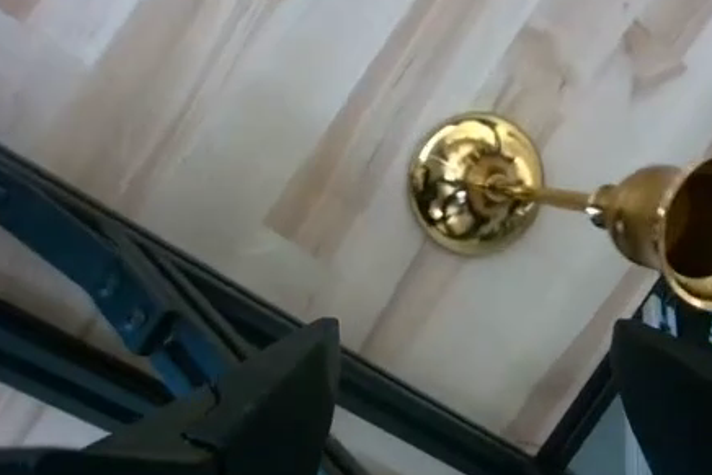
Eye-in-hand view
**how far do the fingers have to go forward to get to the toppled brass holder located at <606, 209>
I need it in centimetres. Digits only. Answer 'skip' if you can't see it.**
3

